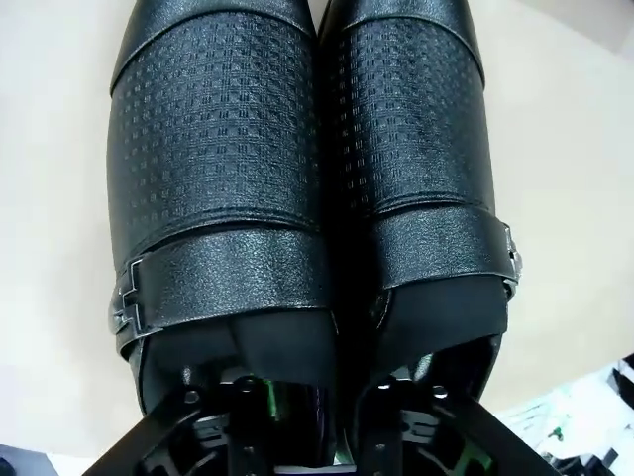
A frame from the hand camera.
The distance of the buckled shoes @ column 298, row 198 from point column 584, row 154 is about twenty-four centimetres.
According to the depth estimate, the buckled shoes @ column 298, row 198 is ten centimetres from the camera.
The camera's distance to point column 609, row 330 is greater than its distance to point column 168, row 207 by twenty centimetres.
